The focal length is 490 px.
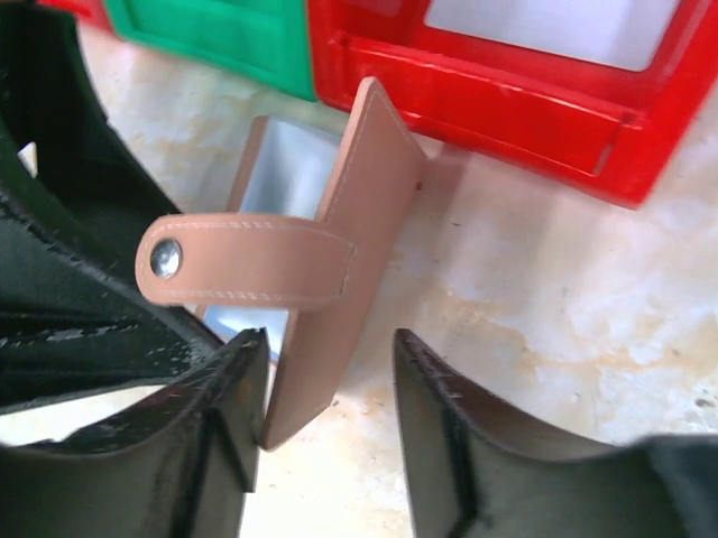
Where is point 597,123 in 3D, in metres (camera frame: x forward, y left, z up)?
(0.138, -0.067, 0.041)

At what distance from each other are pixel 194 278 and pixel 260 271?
0.015 metres

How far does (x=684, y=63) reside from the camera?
116 millimetres

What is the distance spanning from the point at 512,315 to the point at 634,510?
151 mm

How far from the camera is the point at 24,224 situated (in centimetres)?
11.6

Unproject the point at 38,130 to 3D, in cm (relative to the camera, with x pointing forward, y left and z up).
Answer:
(17.5, 11.9, 5.2)

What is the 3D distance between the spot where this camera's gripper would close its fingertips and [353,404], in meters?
0.064

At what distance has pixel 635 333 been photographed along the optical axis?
167mm

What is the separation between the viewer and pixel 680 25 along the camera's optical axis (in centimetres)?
16.7

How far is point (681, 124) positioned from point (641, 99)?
53 millimetres

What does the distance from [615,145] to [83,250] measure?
0.150 metres

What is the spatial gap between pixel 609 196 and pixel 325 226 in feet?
0.295

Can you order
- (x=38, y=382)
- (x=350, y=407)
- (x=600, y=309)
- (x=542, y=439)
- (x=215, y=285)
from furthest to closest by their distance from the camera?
1. (x=350, y=407)
2. (x=600, y=309)
3. (x=38, y=382)
4. (x=215, y=285)
5. (x=542, y=439)

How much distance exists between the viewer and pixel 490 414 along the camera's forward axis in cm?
8.5

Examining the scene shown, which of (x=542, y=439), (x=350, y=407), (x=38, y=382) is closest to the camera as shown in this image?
(x=542, y=439)

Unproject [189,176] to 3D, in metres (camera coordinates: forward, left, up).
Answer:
(0.248, 0.088, 0.048)

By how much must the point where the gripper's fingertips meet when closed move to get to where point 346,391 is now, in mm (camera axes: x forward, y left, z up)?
(54, -4, -30)

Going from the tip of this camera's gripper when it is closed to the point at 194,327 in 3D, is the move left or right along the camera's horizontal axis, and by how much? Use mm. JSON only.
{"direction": "left", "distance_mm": 43}

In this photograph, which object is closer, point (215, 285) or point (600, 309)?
point (215, 285)

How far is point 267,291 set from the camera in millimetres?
108

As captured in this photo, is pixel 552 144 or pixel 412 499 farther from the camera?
pixel 552 144

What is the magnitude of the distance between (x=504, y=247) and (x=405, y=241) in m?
0.039

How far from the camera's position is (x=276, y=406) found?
0.434ft

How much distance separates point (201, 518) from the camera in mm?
75

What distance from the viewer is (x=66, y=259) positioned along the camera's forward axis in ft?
0.413

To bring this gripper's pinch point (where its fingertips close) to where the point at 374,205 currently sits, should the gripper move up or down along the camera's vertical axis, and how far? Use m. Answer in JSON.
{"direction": "up", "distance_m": 0.042}
